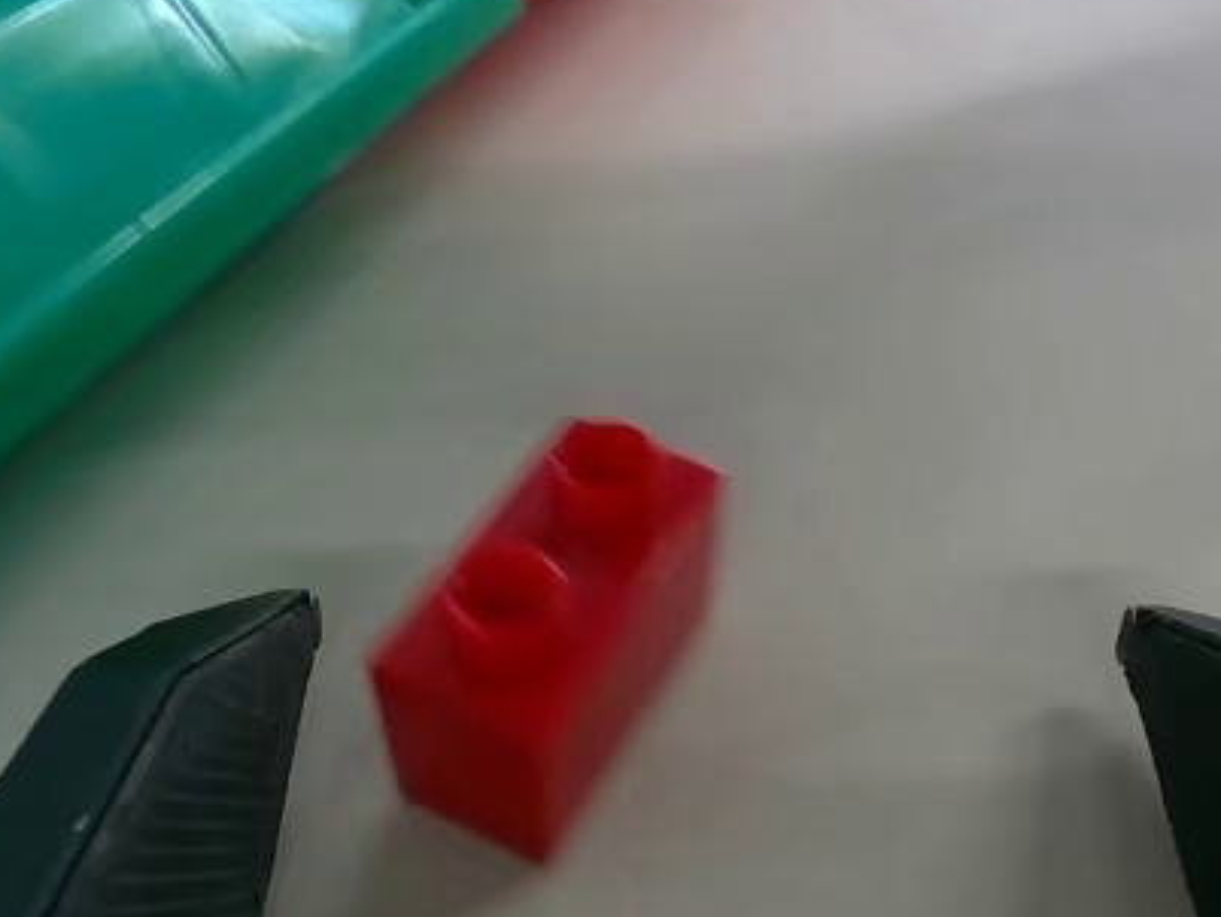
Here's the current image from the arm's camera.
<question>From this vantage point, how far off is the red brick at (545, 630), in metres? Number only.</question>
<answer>0.10</answer>
